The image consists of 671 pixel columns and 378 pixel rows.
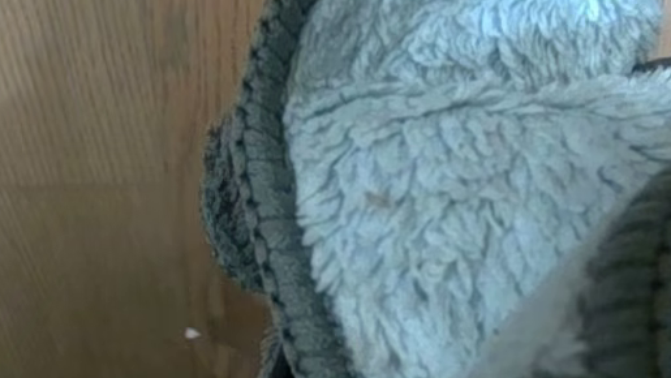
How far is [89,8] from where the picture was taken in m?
0.469

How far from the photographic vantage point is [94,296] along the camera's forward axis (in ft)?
1.725

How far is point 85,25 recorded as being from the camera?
472 mm

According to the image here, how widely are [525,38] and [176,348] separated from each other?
453 millimetres

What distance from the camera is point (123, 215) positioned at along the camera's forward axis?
1.667 ft

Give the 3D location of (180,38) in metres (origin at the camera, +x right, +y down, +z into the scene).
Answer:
(-0.084, -0.080, 0.472)

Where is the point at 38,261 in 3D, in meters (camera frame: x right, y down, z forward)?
(-0.179, 0.045, 0.521)

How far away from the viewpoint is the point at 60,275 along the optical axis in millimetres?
523

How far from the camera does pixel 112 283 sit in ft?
1.714

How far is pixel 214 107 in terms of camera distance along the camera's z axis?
483 millimetres

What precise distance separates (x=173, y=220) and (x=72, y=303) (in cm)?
8.7

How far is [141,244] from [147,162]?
0.171 feet

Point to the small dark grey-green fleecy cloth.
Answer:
[503, 217]

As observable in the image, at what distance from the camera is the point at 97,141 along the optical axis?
49.3 centimetres

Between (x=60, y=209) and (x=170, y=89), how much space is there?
10.1 centimetres
